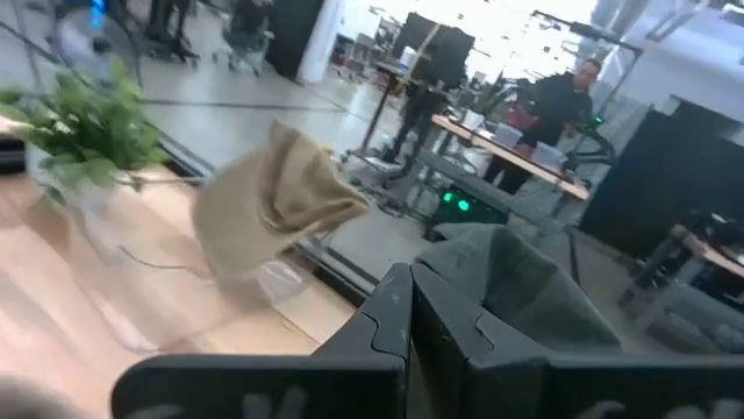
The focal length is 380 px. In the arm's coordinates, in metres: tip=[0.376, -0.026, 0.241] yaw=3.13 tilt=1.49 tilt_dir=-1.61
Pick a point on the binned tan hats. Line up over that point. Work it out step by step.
Binned tan hats: pixel (267, 204)
Spot straight below the gripper: below the image
Gap right in the image ~ -0.081 m
Gap up in the image ~ 0.350 m
Image right, in the arm's axes = (cos(yaw), sin(yaw)) = (cos(3.13), sin(3.13)) = (-1.000, 0.012)
Image up, in the arm's axes = (-sin(yaw), cos(yaw)) = (-0.012, -1.000)
Move = gap right * image right + gap up * image up = -0.081 * (-1.000, 0.012) + 0.350 * (-0.012, -1.000) = (0.077, -0.351) m
New position = tip + move = (0.376, -0.026) + (0.077, -0.351) = (0.453, -0.377) m
Length of the move = sqrt(0.077**2 + (-0.351)**2) = 0.359 m
Lined up already (within 0.02 m)? 0.359 >= 0.02, so no
